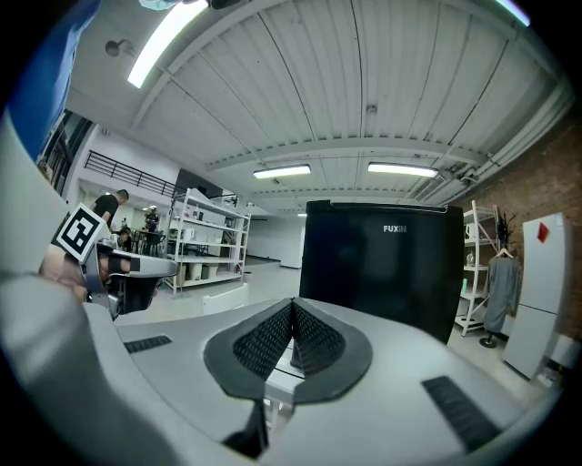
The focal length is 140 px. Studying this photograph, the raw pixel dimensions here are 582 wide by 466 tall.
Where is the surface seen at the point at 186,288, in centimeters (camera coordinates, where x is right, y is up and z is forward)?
(-226.1, -118.2, 237.8)

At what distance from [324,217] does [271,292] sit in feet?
10.466

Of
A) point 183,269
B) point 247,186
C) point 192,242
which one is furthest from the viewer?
point 247,186

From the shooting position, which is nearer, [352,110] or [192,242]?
[352,110]

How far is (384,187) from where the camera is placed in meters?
3.142

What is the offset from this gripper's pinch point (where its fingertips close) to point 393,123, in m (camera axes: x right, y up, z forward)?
(1.381, 1.555, 1.237)

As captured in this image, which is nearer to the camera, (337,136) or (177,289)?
(337,136)

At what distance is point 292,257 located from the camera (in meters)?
5.411

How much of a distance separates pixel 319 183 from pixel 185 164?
336.9 cm

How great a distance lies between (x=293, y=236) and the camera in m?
5.397

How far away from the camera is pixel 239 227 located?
4079 mm

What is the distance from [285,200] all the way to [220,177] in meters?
2.197

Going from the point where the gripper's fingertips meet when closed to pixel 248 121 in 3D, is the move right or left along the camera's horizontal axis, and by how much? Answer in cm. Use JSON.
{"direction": "left", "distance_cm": 67.2}

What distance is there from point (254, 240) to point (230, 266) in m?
1.939

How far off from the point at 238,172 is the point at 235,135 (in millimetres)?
1324

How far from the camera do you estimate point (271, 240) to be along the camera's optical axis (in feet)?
18.319

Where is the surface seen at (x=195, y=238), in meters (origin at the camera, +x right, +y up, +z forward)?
(-2.212, -0.148, 2.745)

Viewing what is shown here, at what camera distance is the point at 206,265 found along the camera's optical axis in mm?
2856

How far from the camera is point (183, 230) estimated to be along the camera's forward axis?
225.5cm

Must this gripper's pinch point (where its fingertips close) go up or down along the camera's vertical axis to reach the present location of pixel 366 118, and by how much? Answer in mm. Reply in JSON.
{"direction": "up", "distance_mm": 1586}

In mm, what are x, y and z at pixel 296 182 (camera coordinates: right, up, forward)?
(69, 1357, 3616)

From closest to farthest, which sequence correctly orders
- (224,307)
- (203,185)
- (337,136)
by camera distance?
(224,307), (337,136), (203,185)

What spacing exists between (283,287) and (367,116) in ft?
12.975

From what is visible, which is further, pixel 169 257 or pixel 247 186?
pixel 247 186

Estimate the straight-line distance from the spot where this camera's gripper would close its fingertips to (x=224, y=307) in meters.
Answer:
0.754

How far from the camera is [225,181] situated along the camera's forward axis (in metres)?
3.631

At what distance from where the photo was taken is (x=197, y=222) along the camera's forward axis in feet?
8.094
